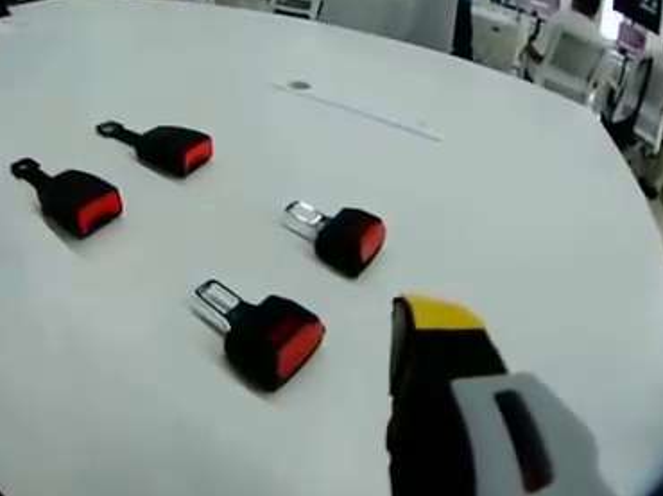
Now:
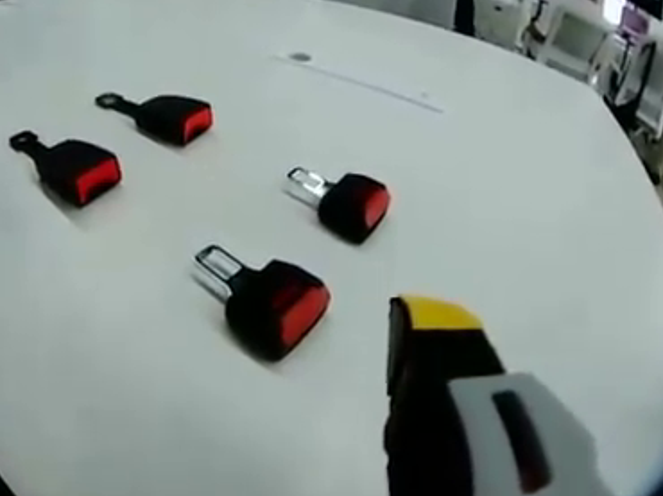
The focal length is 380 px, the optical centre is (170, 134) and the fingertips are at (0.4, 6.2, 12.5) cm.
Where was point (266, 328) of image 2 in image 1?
[263, 361]
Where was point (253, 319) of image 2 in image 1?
[250, 352]
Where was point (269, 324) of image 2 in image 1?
[266, 358]
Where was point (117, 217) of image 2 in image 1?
[118, 249]
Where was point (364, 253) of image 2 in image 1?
[360, 286]
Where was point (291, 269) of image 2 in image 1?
[287, 304]
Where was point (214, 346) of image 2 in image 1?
[212, 377]
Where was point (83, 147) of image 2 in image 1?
[85, 178]
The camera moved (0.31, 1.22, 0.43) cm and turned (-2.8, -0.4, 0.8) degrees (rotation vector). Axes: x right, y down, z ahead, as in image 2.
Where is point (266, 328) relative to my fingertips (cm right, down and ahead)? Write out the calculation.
Same point in image 1: (263, 361)
Lens distortion: too large to triangulate
Depth ≈ 17.5 cm
Right of the camera ≈ 5.0 cm
Down from the camera ≈ 10.1 cm
From the fingertips = (right, down, depth) - fingertips = (5.0, 10.1, 17.5) - (0.4, 6.2, 12.5) = (4.6, 3.9, 5.0) cm
Between the fingers? no
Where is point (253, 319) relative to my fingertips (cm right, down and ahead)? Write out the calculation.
Same point in image 1: (250, 352)
Lens distortion: too large to triangulate
Depth ≈ 18.2 cm
Right of the camera ≈ 4.4 cm
Down from the camera ≈ 9.9 cm
From the fingertips = (right, down, depth) - fingertips = (4.4, 9.9, 18.2) - (0.4, 6.2, 12.5) = (4.0, 3.7, 5.7) cm
Between the fingers? no
